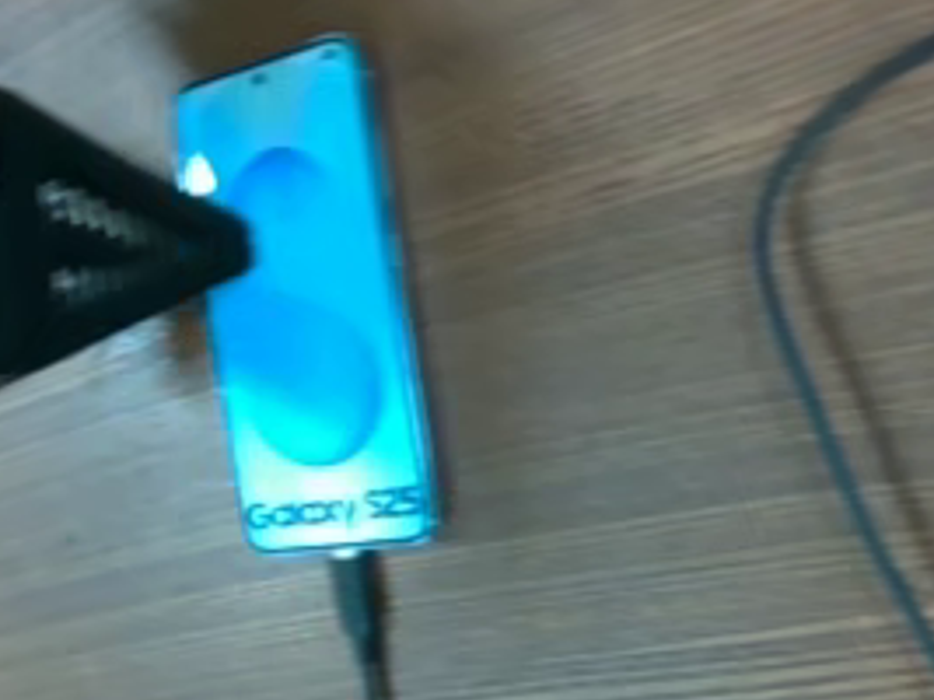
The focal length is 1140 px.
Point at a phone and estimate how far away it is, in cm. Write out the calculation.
Pixel: (316, 355)
Edges: (264, 62), (352, 548)
Span in the image = √((352 - 264)² + (548 - 62)²) = 494 px
Physical span ≈ 14.5 cm
Distance = focal length × physical span / span in the image = 1140 × 14.5 / 494 = 33.5 cm
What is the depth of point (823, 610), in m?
0.29
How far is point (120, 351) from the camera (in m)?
0.38
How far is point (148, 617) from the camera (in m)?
0.39
